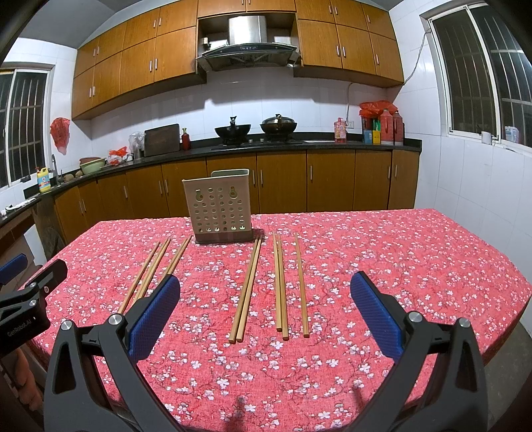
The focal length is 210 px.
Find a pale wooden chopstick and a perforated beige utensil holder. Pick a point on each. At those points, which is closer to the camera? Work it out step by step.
Pale wooden chopstick: pixel (300, 266), depth ~ 34.2 cm
Perforated beige utensil holder: pixel (218, 198), depth ~ 40.0 cm
Depths: 34.2 < 40.0
Closer to the camera: pale wooden chopstick
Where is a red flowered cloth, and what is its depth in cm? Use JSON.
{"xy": [316, 383], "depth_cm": 15.1}
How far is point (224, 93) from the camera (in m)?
1.774
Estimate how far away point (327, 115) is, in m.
1.892
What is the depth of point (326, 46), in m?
1.309
